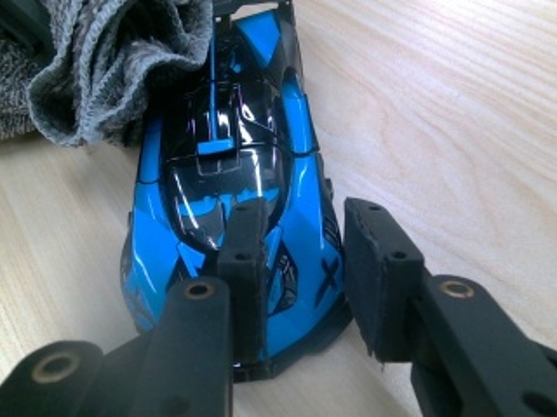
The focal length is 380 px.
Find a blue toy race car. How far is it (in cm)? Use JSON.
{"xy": [230, 148], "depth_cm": 10.2}
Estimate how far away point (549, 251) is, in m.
0.118
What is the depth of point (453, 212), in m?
0.130
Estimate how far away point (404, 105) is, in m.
0.157
